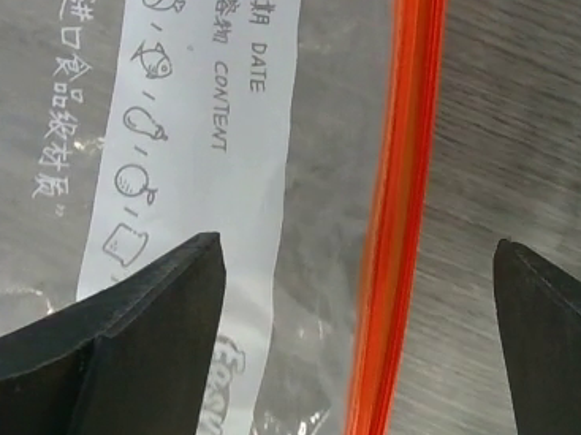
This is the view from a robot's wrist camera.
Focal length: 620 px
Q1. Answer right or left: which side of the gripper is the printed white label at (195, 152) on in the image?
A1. left

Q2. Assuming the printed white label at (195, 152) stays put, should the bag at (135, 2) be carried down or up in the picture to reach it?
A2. down

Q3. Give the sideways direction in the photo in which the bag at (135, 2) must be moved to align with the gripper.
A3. right

